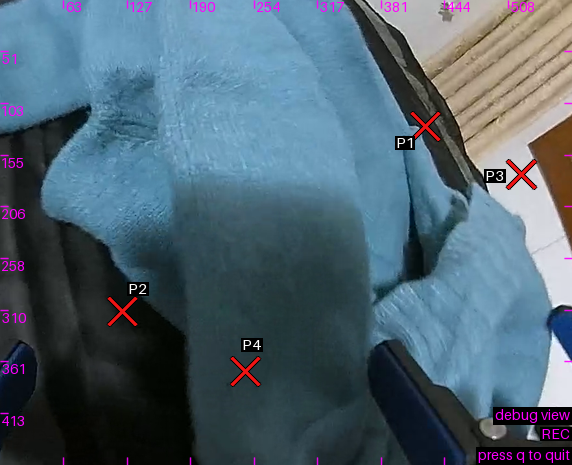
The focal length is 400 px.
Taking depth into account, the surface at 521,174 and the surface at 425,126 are 0.85m apart.
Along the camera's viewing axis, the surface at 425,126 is 0.50m out.
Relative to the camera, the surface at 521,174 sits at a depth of 1.11m.
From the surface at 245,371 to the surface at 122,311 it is 0.08m.
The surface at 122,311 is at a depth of 0.16m.
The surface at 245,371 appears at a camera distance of 0.11m.
